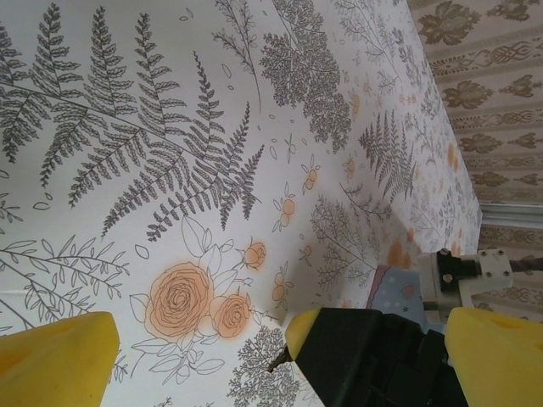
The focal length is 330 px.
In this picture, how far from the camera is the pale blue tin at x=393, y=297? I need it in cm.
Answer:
33.1
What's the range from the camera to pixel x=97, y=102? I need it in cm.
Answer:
13.8
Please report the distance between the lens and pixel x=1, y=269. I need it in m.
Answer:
0.118
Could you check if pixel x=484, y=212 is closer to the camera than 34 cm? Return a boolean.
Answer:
False
